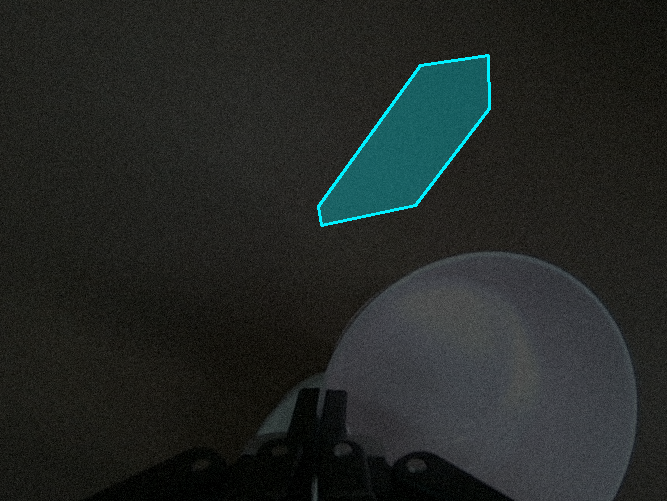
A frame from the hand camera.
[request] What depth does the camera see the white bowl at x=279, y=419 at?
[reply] Approximately 27.4 cm
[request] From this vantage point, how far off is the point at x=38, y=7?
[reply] Approximately 25.3 cm
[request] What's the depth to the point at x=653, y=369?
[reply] Approximately 33.0 cm
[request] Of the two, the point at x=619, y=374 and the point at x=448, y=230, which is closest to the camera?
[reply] The point at x=619, y=374
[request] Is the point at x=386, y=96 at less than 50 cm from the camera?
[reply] Yep
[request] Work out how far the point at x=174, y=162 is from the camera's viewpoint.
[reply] Approximately 27.1 cm
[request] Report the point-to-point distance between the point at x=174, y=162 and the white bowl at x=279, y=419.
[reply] Approximately 16.8 cm
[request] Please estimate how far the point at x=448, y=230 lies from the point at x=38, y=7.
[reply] Approximately 27.4 cm
